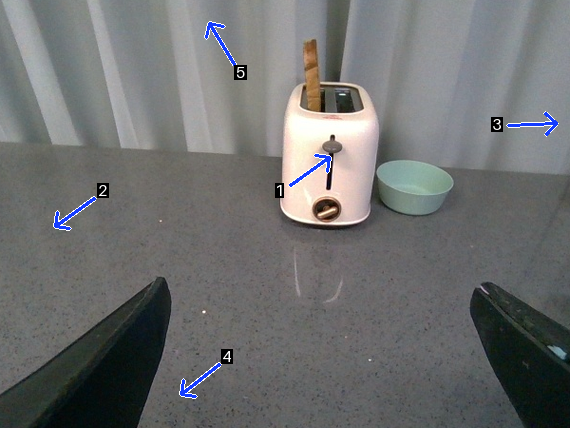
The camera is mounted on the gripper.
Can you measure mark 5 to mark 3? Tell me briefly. Estimated: 0.644 meters.
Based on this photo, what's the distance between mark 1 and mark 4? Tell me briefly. Roughly 0.310 meters.
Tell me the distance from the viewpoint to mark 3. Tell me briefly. It's 0.684 meters away.
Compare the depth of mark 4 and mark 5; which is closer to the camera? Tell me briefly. I'd say mark 4.
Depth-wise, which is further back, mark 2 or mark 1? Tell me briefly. I think mark 2.
